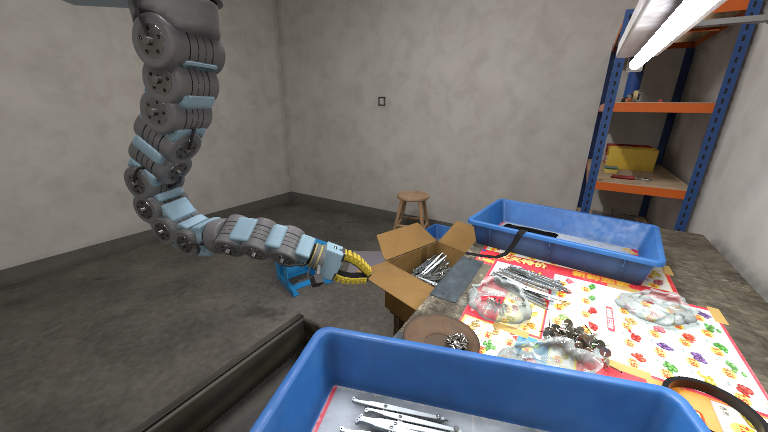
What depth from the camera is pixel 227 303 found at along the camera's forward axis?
78.61 inches

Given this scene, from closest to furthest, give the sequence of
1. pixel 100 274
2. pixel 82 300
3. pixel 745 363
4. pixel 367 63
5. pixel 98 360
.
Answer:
1. pixel 745 363
2. pixel 98 360
3. pixel 82 300
4. pixel 100 274
5. pixel 367 63

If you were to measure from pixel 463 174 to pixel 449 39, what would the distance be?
114.7 cm

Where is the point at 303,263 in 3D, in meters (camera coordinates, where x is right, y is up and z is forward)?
(-0.199, -0.118, 0.783)

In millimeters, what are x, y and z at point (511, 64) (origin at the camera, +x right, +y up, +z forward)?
(999, 1186, 2480)

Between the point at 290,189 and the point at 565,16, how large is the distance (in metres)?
3.346

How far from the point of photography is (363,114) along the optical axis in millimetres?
3301

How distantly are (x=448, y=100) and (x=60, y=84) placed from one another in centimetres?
288.5

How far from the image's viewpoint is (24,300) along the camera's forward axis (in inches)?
78.57

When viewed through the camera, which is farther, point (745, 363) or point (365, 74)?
point (365, 74)

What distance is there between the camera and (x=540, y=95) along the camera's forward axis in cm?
243.4

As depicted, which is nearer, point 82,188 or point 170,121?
point 170,121

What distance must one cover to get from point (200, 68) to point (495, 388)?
0.826m

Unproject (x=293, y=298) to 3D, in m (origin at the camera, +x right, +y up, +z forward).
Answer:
(-0.589, -0.537, 2.059)

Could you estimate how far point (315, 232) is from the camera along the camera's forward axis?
3.149 meters

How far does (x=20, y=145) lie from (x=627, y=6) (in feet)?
13.377

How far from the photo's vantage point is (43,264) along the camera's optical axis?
89.84 inches

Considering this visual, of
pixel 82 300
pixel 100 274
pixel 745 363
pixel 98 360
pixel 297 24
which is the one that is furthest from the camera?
pixel 297 24

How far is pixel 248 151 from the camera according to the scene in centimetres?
354.3

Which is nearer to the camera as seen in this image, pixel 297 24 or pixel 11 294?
pixel 11 294

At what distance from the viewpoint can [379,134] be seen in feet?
10.713

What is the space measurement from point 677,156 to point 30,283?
166.80 inches

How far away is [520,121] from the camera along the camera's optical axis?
2.554 meters
